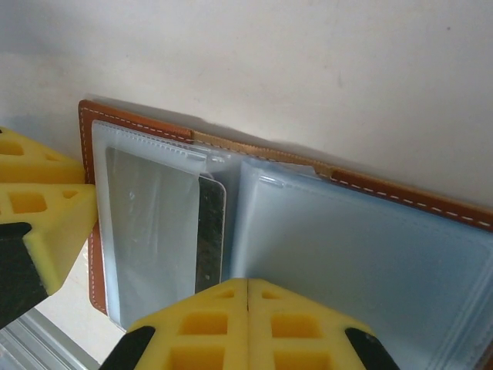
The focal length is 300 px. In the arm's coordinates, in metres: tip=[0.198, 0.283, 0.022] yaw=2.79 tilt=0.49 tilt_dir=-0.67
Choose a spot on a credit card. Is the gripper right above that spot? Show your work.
Credit card: at (209, 232)
Going straight down, the gripper lands at: (263, 274)
Error right in the image: about -0.015 m
Error up in the image: about 0.016 m
Image right, in the arm's axes = (cos(yaw), sin(yaw)) = (cos(2.79), sin(2.79)) = (-0.939, 0.344)
Image up, in the arm's axes = (-sin(yaw), cos(yaw)) = (-0.344, -0.939)
Move = error right * image right + error up * image up = -0.015 * (-0.939, 0.344) + 0.016 * (-0.344, -0.939) = (0.009, -0.020) m
New position = tip + move = (0.198, 0.283) + (0.009, -0.020) = (0.207, 0.263) m
Length of the move = sqrt(0.009^2 + (-0.020)^2) = 0.022 m
Lined up (within 0.02 m)? 0.022 >= 0.02, so no
